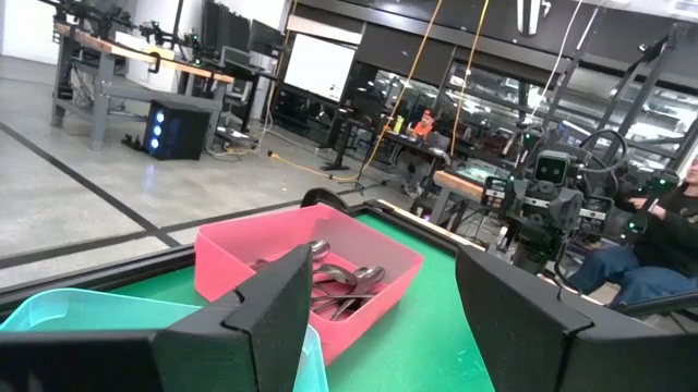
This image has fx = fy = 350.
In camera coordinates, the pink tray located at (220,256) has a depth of 33.6 centimeters.
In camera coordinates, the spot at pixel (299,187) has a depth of 342.5 centimeters.
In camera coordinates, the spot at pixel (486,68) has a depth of 435.0 centimeters.
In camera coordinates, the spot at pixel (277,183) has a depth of 331.5 centimeters.
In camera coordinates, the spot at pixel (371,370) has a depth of 34.6 centimeters.
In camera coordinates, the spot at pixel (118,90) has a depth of 266.0 centimeters.
